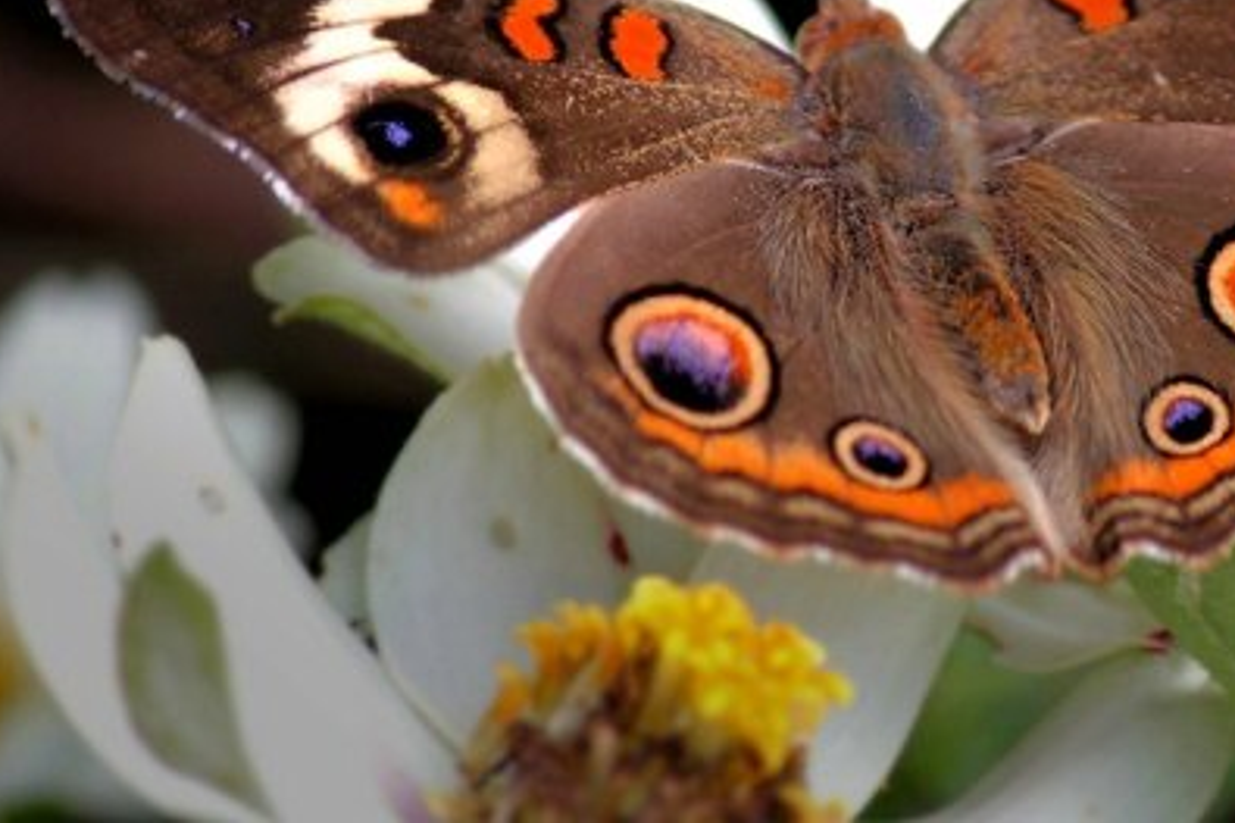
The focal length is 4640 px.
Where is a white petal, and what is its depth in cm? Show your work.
Position in the image: (479, 546)
Edges: (436, 724), (520, 377)
Size in pixels = √((520 - 436)² + (724 - 377)²) = 357 px
Real size ≈ 1.2 cm
Distance = focal length · real size / size in pixels = 4640 · 1.2 / 357 = 15.6 cm
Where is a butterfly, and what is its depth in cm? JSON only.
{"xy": [945, 195], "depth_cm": 16.2}
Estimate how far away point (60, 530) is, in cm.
13.7
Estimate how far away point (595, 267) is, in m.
0.150
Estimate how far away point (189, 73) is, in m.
0.151
